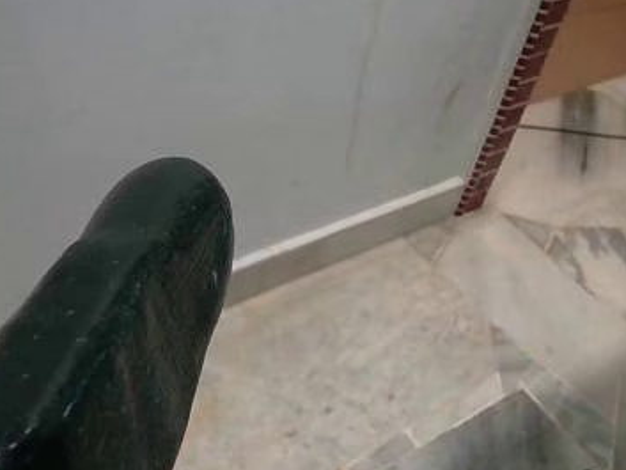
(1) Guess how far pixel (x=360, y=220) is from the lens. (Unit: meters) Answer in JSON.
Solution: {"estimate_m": 1.103}
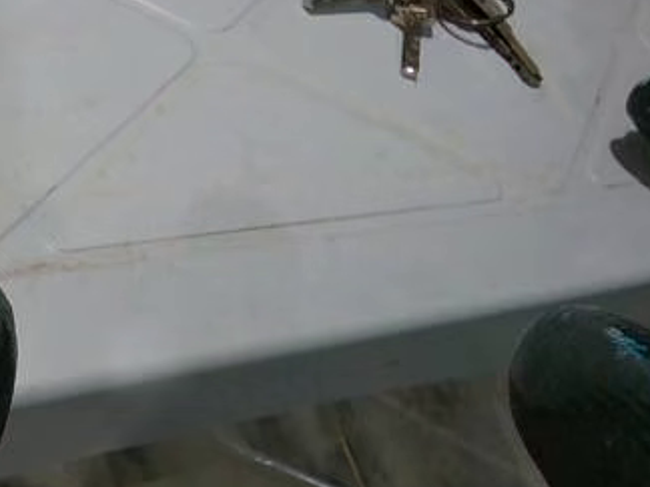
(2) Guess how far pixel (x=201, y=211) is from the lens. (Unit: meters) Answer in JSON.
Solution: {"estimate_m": 0.197}
